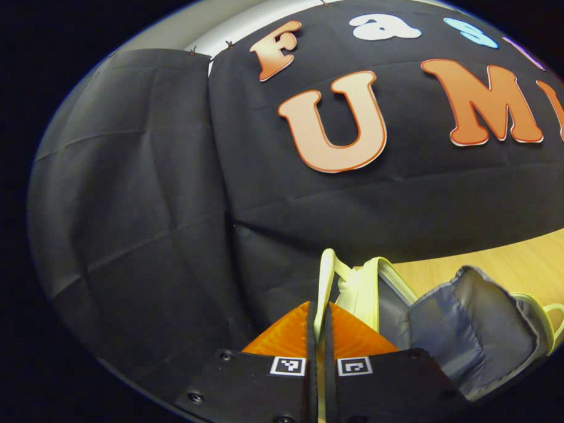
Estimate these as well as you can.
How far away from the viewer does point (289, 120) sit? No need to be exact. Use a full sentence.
The range from the camera to point (289, 120) is 57 centimetres.
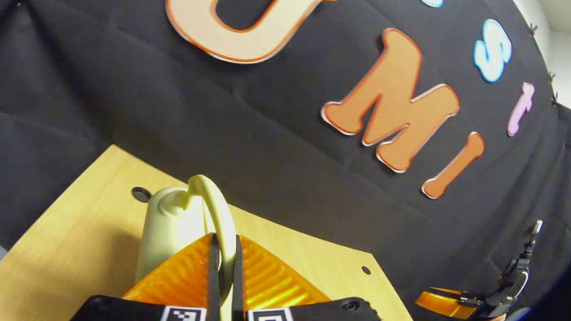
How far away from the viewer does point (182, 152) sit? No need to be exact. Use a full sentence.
The range from the camera to point (182, 152) is 65 centimetres.
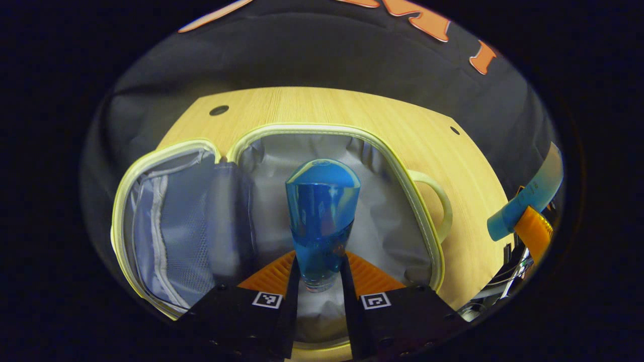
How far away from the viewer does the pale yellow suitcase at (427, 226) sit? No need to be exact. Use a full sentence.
The range from the camera to the pale yellow suitcase at (427, 226) is 16 centimetres.
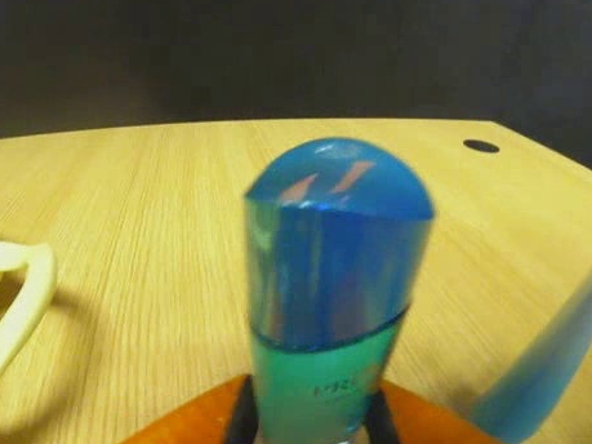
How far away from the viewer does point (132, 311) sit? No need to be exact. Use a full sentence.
The range from the camera to point (132, 311) is 24 centimetres.
